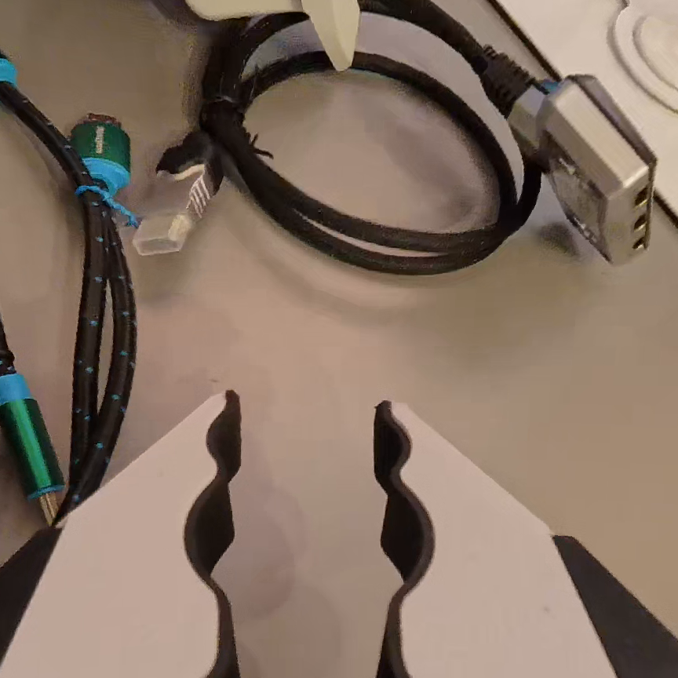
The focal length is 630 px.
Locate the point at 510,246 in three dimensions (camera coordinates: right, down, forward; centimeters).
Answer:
(7.2, -3.4, 28.6)

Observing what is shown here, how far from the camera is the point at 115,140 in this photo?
232 mm

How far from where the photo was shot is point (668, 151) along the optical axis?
1.154ft

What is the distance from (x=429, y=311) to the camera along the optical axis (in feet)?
0.830

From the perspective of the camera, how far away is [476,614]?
75 mm

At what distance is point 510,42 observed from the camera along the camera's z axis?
366mm

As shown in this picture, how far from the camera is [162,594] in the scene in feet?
0.249

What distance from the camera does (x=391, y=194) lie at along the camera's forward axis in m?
0.281

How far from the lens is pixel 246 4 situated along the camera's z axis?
0.269 metres

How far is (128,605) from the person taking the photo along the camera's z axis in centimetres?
7.4

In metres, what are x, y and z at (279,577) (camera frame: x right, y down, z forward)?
(-0.018, 0.073, 0.178)
